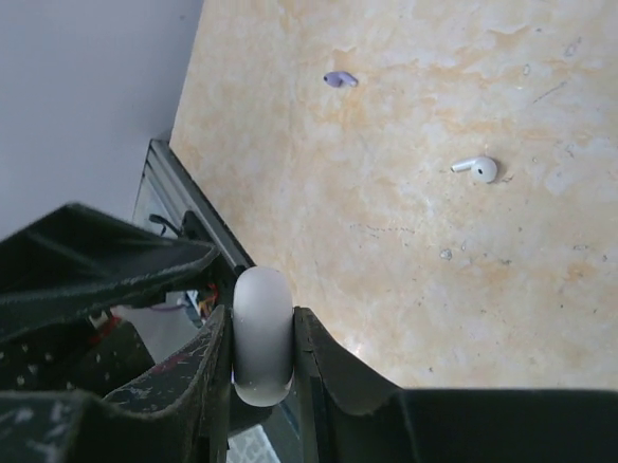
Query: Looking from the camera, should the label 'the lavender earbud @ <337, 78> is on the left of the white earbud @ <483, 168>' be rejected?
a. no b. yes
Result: a
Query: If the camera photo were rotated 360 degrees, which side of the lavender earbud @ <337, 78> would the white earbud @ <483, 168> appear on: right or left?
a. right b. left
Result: a
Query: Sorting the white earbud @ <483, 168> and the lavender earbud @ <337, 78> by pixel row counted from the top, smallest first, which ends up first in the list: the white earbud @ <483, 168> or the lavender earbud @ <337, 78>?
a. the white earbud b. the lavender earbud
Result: b
